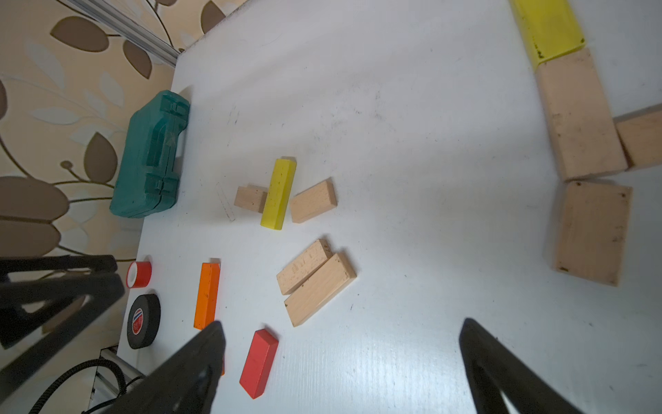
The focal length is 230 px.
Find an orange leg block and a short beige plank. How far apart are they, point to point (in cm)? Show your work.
Orange leg block: pixel (210, 273), depth ≈ 35.7 cm
Short beige plank: pixel (334, 275), depth ≈ 24.3 cm
Difference across the image ≈ 19.4 cm
Depth difference = 35.7 - 24.3 = 11.4 cm
Distance = √(difference across the image² + depth difference²) = √(19.4² + 11.4²) = 22.5 cm
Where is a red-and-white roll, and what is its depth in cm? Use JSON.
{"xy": [139, 273], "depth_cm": 47.2}
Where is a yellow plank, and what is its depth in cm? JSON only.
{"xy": [283, 168], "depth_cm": 31.8}
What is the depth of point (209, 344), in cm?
8.7
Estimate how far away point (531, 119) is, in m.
0.194
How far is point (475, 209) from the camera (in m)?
0.202
